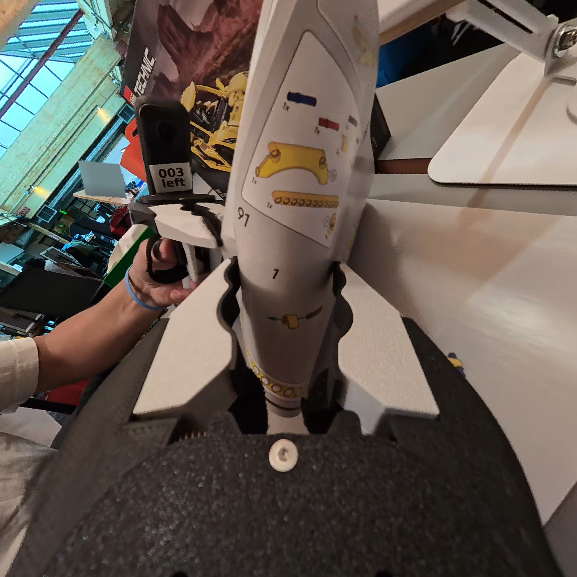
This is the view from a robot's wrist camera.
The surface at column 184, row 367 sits 72 millimeters from the camera.
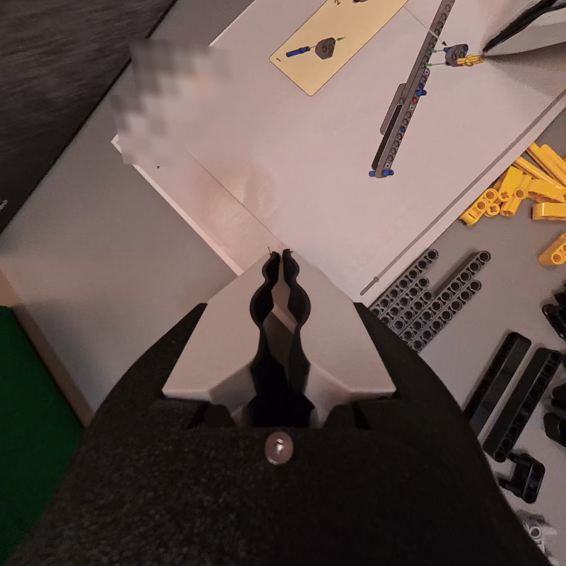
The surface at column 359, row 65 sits 150 millimeters from the camera.
